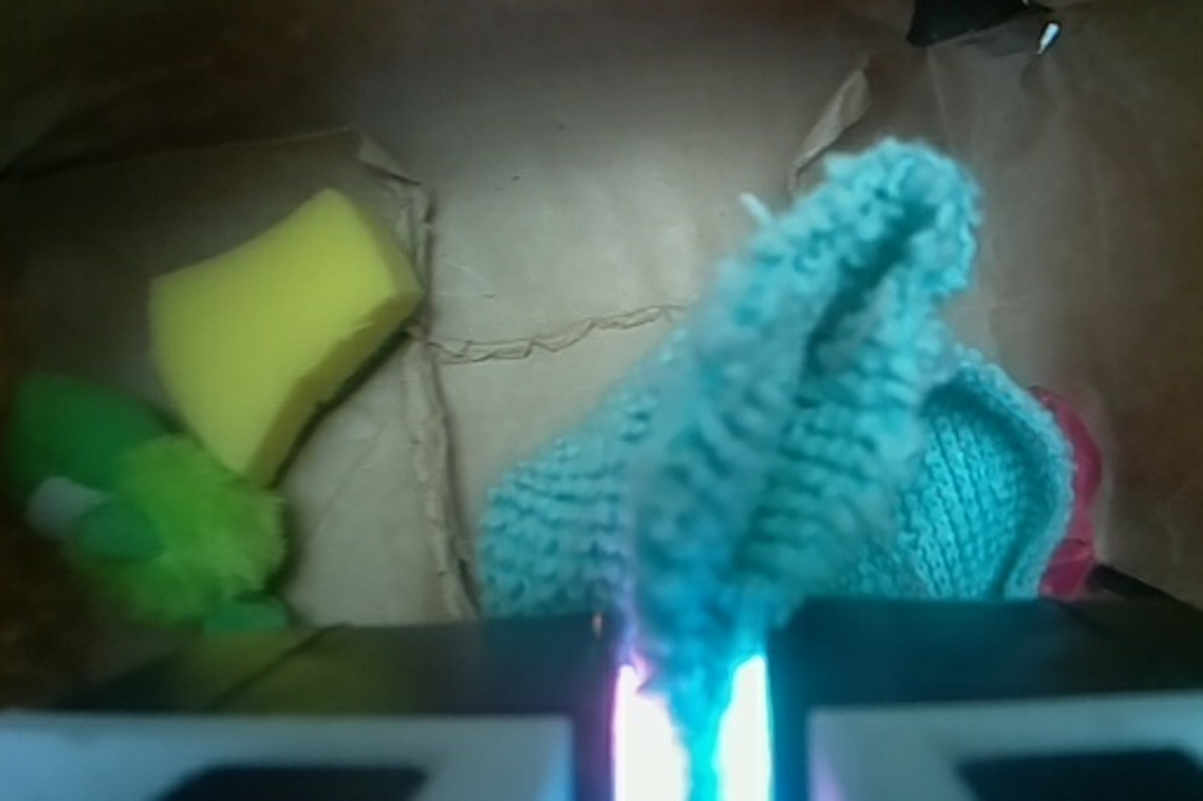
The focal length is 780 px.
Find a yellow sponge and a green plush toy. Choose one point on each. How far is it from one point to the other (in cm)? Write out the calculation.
Yellow sponge: pixel (269, 325), depth ≈ 16.1 cm
Green plush toy: pixel (153, 520), depth ≈ 15.0 cm
Gap in the image plane ≈ 4.4 cm
Depth gap = 16.1 − 15.0 = 1.1 cm
Total distance = √(gap in the image plane² + depth gap²) = √(4.4² + 1.1²) = 4.5 cm
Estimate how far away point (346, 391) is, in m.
0.192
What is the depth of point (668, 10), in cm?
20.3
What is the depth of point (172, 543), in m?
0.151
